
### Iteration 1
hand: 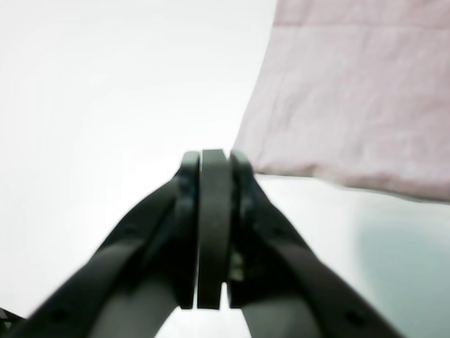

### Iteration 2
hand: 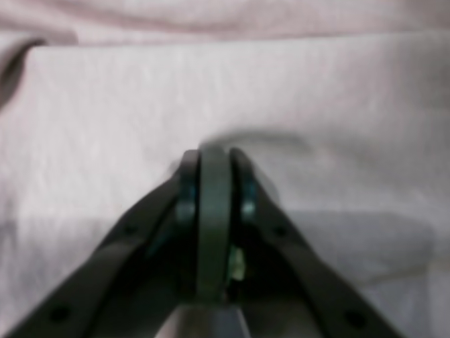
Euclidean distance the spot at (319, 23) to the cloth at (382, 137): 49 millimeters
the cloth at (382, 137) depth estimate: 134 millimeters
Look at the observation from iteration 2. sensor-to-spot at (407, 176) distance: 132 millimeters
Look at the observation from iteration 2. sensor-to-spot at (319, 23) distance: 143 millimeters
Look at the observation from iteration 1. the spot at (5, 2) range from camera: 319 millimeters
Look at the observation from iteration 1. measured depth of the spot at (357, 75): 197 millimeters
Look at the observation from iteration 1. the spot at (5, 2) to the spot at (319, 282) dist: 364 millimeters
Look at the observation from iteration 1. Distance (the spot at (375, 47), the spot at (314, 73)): 33 millimeters
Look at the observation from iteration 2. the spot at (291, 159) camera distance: 129 millimeters
